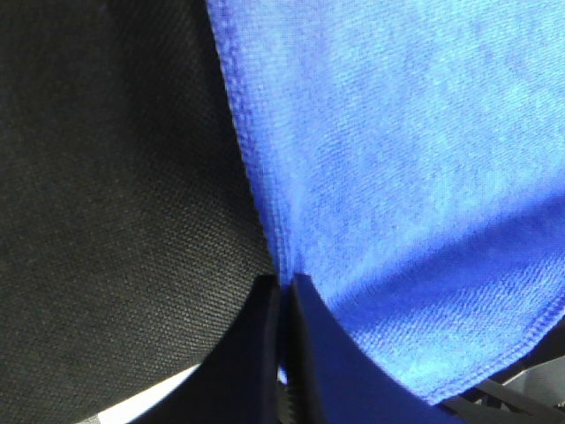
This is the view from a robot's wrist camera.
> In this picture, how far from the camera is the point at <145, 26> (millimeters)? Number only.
119
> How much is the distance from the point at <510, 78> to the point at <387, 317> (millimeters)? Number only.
108
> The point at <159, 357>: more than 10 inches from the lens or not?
no
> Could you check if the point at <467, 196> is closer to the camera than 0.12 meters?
no
